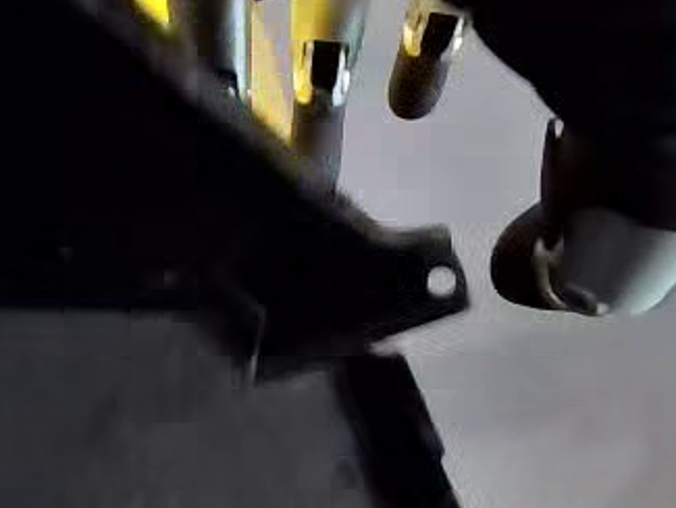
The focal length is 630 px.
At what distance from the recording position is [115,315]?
0.242 ft

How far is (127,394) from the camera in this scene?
63 mm

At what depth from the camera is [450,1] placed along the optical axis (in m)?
0.075

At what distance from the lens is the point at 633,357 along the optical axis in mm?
546

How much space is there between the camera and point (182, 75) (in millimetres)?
64

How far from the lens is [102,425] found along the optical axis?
0.057 m

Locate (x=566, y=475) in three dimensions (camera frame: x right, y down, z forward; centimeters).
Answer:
(19.3, 18.6, 54.4)

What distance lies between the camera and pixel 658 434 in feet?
1.759

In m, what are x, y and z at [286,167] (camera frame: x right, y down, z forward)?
(-0.007, -0.012, 0.084)

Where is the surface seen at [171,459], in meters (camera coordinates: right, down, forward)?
(-0.019, 0.023, 0.073)

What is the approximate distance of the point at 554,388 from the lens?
1.815 ft

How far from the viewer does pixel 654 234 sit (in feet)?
0.275

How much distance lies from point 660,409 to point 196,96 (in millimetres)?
571
